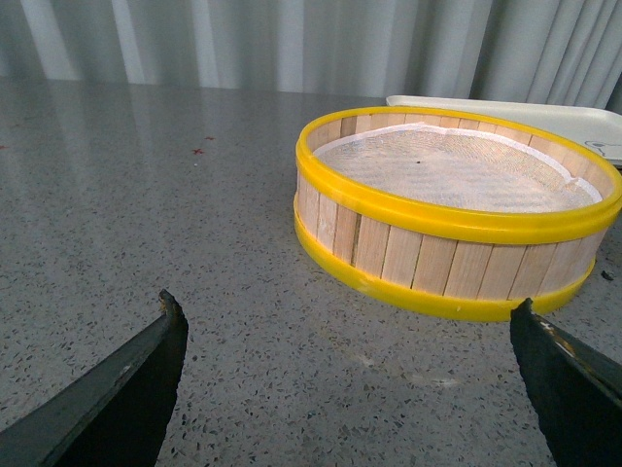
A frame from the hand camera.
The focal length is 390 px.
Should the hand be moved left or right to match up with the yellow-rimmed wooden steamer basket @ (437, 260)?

right

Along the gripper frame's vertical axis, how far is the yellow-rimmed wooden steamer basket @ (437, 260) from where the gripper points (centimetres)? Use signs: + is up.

-4.1

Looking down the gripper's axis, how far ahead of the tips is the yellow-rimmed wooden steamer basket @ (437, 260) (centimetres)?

9.2

